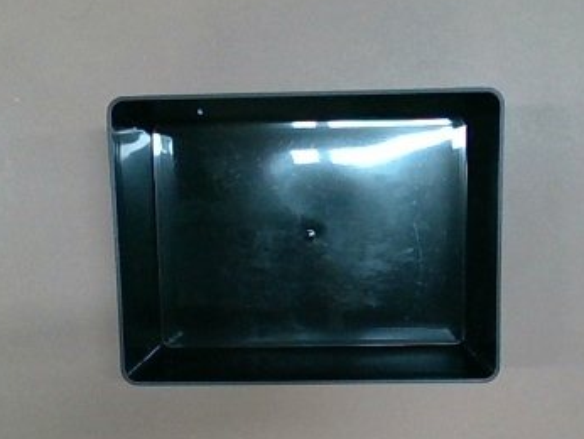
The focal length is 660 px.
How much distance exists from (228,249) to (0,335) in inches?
10.04

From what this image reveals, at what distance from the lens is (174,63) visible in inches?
25.55

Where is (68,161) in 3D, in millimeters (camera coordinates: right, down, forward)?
(-221, -57, 660)

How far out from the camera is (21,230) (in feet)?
2.183

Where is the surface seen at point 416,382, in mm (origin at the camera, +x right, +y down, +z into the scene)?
(107, 140, 551)

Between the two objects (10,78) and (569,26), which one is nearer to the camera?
(569,26)

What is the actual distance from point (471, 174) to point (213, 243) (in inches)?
10.14

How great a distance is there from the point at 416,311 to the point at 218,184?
0.753 ft

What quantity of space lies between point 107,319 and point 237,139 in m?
0.225

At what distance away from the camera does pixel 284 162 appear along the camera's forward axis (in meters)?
0.641

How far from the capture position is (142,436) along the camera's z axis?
661mm

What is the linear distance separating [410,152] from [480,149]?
0.214ft

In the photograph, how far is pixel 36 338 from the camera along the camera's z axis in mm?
667

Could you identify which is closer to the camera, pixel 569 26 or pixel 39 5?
pixel 569 26

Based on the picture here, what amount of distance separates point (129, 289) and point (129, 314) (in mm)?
22

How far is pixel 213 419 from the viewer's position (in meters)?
0.654

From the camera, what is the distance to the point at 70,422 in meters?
0.666

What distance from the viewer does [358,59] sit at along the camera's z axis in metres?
0.635

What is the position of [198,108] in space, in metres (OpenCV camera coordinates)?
(-0.082, -0.097, 0.592)

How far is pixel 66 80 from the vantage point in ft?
2.158
